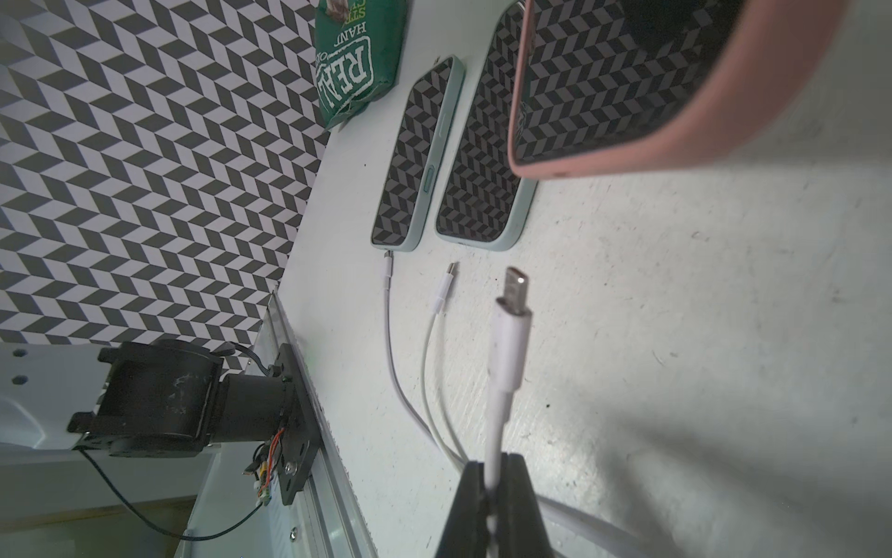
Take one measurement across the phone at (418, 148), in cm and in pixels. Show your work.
True size ≈ 14.4 cm
Opposite edges: (391, 249), (443, 60)
Size in the image = √((443 - 391)² + (249 - 60)²) = 196 px
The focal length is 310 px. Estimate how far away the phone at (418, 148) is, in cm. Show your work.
Distance = focal length × true size / size in the image = 310 × 14.4 / 196 = 22.8 cm
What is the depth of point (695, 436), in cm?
9.5
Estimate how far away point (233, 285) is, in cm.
53.4
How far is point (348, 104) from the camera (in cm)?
39.4
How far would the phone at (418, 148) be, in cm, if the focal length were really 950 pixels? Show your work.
Distance = focal length × true size / size in the image = 950 × 14.4 / 196 = 69.8 cm
